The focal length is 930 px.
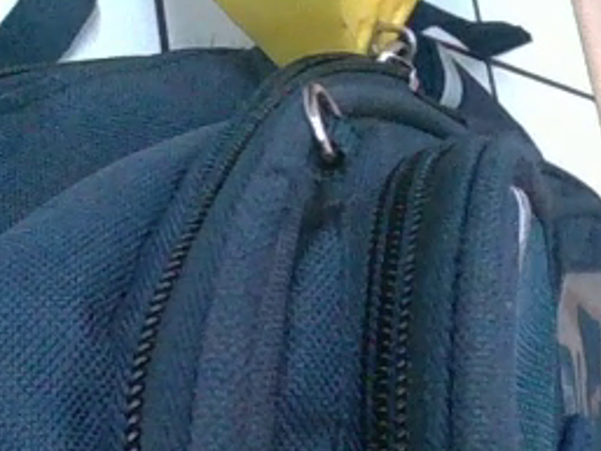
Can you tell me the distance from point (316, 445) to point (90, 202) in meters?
0.05

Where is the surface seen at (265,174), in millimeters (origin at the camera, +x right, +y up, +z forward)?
(-4, 6, 110)

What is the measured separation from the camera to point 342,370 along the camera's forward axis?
115mm

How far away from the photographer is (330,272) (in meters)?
0.12

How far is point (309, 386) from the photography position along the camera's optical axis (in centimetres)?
11.2

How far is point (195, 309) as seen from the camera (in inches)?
3.74

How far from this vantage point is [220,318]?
0.09m

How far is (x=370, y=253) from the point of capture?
123 millimetres

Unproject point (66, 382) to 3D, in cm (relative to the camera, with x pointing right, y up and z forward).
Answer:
(-2.9, -1.9, 11.0)

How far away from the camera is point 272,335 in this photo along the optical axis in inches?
3.73

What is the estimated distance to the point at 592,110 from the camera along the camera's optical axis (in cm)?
54.5

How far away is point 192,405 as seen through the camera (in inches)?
3.35

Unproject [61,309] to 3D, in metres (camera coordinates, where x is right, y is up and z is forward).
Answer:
(-0.030, -0.011, 0.116)
